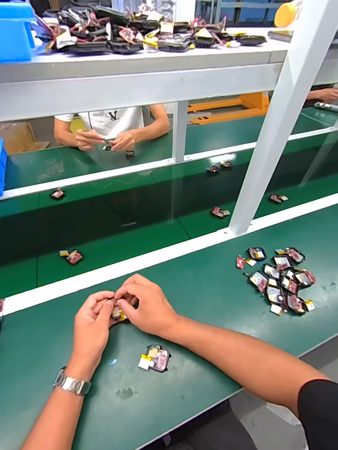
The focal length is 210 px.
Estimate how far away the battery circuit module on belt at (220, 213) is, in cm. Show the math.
Endpoints: (211, 210), (229, 215)
Actual span ≈ 6.1 cm
Span in the image = √((229 − 211)² + (215 − 210)²) = 19 px
Depth = focal length × actual span ÷ span in the image = 210 × 6.1 ÷ 19 = 67.4 cm
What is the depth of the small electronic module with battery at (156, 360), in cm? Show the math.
Endpoints: (141, 355), (168, 363)
Actual span ≈ 5.3 cm
Span in the image = √((168 − 141)² + (363 − 355)²) = 28 px
Depth = focal length × actual span ÷ span in the image = 210 × 5.3 ÷ 28 = 39.8 cm
